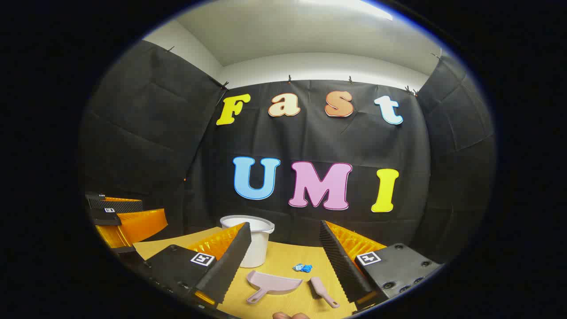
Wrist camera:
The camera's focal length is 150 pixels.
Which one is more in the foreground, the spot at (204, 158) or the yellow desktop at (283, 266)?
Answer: the yellow desktop at (283, 266)
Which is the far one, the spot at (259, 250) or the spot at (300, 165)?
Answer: the spot at (300, 165)
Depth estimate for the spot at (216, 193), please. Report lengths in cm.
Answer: 100.9 centimetres
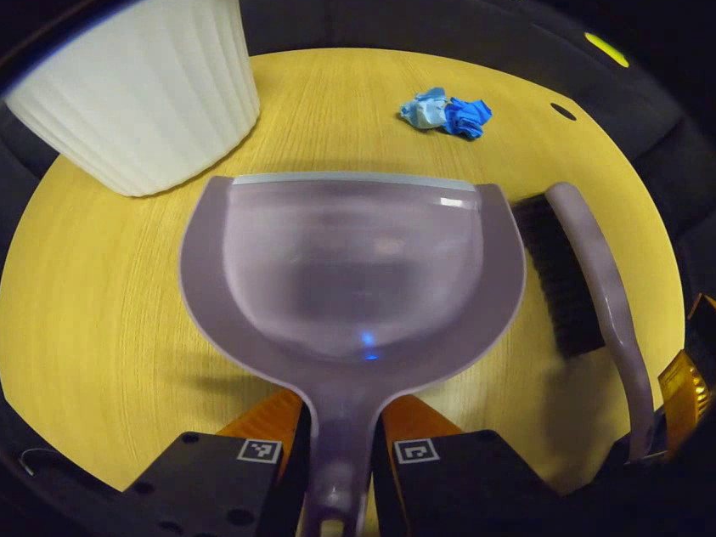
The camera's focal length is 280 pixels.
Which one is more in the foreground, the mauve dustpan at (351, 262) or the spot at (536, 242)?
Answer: the mauve dustpan at (351, 262)
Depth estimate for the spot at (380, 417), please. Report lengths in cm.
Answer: 9.6 centimetres
